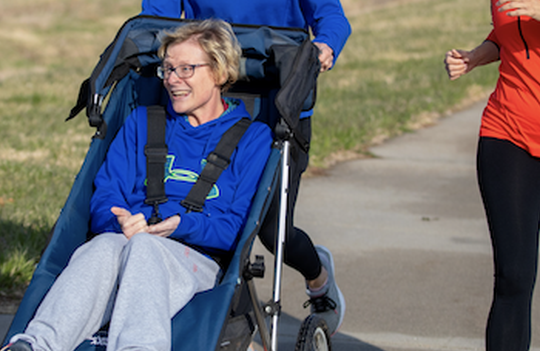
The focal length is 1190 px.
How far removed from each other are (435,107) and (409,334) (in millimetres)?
7217

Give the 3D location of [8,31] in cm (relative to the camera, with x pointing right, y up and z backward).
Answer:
(-644, 353, -2898)

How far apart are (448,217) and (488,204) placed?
12.6ft

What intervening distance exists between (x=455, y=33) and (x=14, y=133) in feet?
39.3

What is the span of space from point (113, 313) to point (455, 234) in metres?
4.28

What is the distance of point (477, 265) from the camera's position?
7110mm

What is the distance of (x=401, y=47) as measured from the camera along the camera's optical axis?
18.9 meters

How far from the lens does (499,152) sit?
14.7 ft

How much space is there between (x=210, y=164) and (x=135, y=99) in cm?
79

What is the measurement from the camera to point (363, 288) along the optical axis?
6.60 m

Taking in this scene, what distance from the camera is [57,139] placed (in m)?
10.3

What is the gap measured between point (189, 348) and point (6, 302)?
242 cm

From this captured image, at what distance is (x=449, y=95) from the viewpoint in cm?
1349

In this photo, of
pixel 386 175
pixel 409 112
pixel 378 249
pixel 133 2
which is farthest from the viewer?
pixel 133 2

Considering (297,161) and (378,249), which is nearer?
(297,161)

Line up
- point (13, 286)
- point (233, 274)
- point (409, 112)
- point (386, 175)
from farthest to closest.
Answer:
point (409, 112)
point (386, 175)
point (13, 286)
point (233, 274)

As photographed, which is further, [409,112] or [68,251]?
[409,112]

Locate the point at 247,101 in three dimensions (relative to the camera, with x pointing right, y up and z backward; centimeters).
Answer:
(-10, 31, -504)

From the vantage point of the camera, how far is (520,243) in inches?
173

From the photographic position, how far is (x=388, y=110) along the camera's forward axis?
12.2 meters

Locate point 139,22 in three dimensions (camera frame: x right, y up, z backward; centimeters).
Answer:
(-53, 62, -483)

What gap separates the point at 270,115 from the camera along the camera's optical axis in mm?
4999

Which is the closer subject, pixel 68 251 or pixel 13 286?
pixel 68 251
